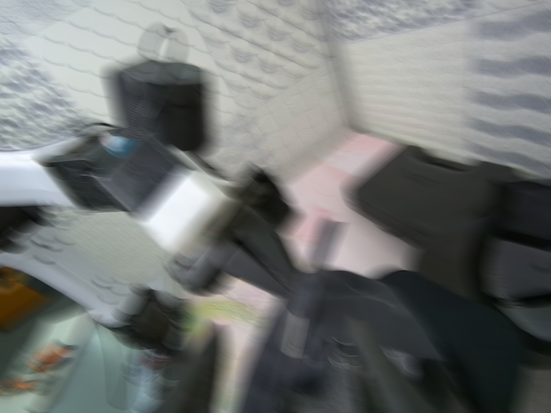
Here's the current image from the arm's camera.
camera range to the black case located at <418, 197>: 0.42 m.
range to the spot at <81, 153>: 0.22 m.
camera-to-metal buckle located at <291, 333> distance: 0.14 m.
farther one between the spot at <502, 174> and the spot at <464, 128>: The spot at <464, 128>.
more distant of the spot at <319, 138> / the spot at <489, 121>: The spot at <319, 138>.
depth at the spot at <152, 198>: 0.10 m.
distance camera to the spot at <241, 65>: 0.64 m.
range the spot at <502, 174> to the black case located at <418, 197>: 0.13 m.
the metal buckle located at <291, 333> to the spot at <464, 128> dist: 0.59 m.
